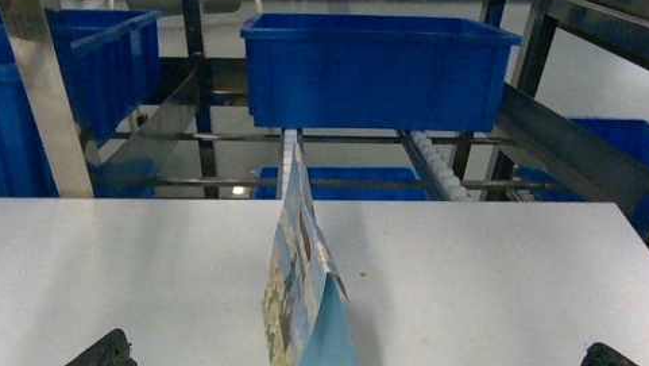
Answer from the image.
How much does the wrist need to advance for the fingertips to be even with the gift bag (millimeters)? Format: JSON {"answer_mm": 153}
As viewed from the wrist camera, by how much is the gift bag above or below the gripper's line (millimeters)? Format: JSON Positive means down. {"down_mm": 149}
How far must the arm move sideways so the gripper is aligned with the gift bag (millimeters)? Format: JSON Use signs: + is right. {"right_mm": -9}
